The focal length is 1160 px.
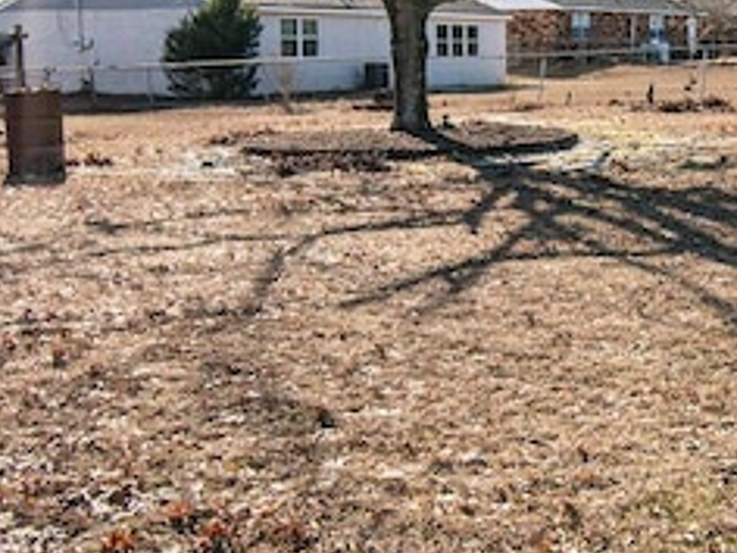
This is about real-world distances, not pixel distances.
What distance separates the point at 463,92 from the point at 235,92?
7051 millimetres

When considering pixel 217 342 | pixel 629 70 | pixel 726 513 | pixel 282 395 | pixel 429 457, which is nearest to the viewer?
pixel 726 513

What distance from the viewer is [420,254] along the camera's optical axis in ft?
29.6

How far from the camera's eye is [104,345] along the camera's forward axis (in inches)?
263

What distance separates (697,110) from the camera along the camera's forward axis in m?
22.1

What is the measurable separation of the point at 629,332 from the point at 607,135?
470 inches

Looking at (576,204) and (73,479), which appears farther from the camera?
(576,204)

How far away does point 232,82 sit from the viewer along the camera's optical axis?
30.9 meters

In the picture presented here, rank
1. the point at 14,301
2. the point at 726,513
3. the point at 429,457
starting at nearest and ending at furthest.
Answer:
the point at 726,513, the point at 429,457, the point at 14,301

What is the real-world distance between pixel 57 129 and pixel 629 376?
10682 millimetres

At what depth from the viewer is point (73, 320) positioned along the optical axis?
24.1 feet

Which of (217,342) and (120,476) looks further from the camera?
(217,342)

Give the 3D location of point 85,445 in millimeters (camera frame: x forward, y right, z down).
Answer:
(5101, -1123, 675)

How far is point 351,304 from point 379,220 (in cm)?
346

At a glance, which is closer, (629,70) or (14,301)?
(14,301)

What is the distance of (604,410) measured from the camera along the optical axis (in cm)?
506

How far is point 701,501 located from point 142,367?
318 cm

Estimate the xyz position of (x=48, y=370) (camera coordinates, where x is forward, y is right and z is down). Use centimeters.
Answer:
(626, -157, 45)

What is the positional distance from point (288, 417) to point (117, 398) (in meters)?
0.91

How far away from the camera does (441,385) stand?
560 cm

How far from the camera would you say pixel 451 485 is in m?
4.38

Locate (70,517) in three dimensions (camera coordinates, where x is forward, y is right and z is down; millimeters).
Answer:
(4398, -1014, 829)

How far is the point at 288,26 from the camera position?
33.3m
